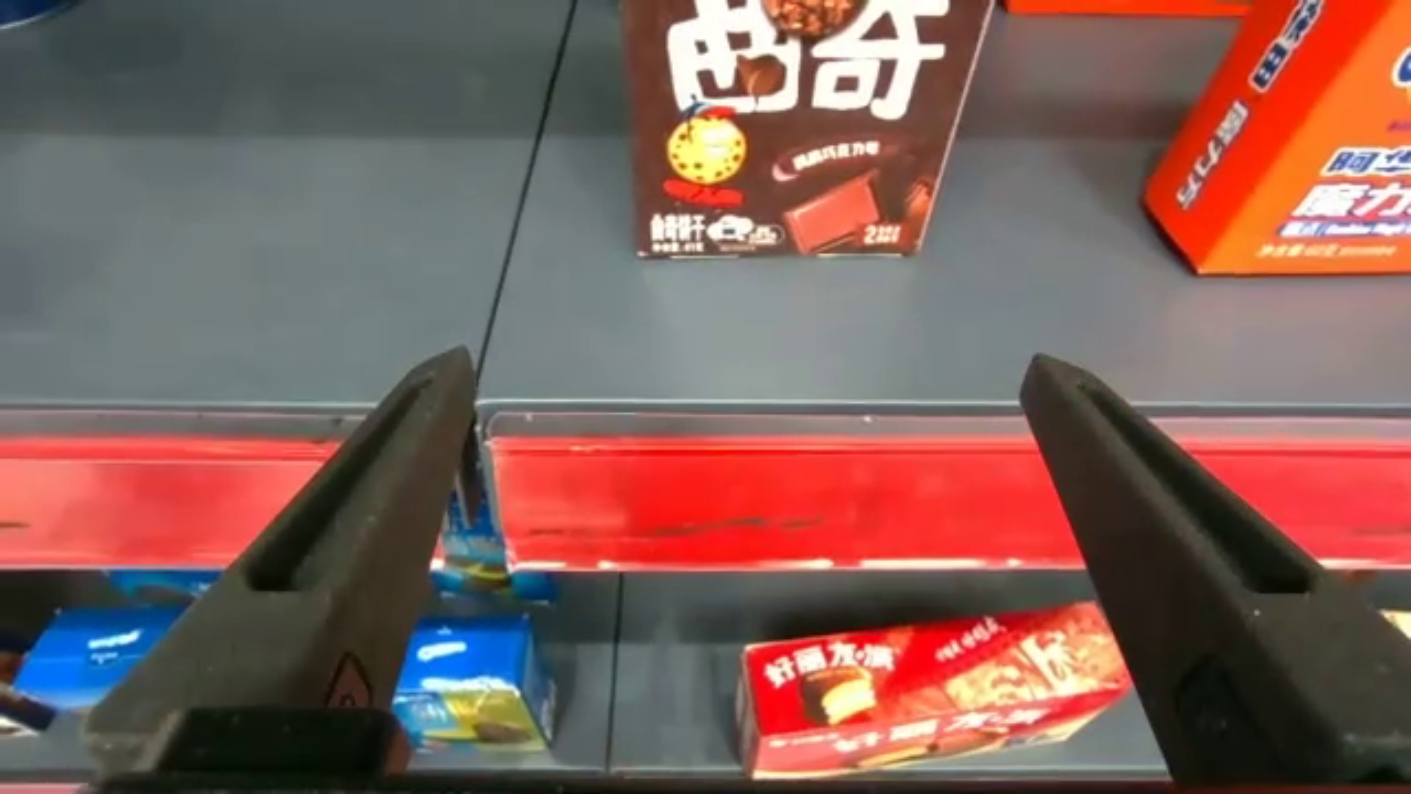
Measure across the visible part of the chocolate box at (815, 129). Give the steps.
Real span ≈ 8.8 cm
Edge pixels: (633, 129), (953, 129)
Span in the image = 953 − 633 = 320 px
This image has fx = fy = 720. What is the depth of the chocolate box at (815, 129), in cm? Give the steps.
Distance from the camera = focal length × real span ÷ span in the image = 720 × 8.8 ÷ 320 = 19.8 cm
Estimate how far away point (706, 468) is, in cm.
19.3
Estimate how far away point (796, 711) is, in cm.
44.1
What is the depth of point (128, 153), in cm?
27.0
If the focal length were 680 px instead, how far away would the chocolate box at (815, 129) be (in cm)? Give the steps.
Distance from the camera = focal length × real span ÷ span in the image = 680 × 8.8 ÷ 320 = 18.7 cm
